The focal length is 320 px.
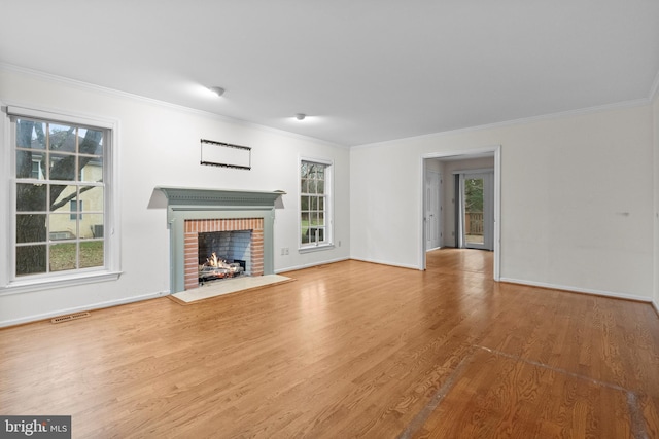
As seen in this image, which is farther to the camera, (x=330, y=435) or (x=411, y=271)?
(x=411, y=271)

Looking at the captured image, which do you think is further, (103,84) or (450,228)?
(450,228)

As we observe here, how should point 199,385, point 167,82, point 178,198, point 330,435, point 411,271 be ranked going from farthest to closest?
1. point 411,271
2. point 178,198
3. point 167,82
4. point 199,385
5. point 330,435

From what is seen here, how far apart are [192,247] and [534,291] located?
4.83 meters

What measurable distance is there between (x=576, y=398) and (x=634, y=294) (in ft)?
10.2

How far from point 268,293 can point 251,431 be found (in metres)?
2.71

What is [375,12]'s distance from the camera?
7.23ft

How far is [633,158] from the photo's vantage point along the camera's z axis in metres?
3.98

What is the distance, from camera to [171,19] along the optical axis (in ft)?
7.53

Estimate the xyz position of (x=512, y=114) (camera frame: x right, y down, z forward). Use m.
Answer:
(2.60, -1.50, 4.53)

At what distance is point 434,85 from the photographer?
3520 millimetres

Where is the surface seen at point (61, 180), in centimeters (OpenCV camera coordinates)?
(-292, -43, 346)

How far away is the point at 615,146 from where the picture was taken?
13.4 ft

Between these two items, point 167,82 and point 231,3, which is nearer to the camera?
point 231,3

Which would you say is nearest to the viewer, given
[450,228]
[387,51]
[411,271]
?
[387,51]

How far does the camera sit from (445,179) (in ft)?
30.6

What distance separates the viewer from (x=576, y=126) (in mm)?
4340

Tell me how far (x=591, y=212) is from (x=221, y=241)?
5512mm

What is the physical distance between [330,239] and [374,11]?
4.84 metres

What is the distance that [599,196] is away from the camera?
13.8 feet

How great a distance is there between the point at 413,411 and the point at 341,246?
5100 mm

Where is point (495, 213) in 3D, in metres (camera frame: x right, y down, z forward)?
(2.64, -0.10, 5.05)

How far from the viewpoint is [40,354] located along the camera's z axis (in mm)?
2516
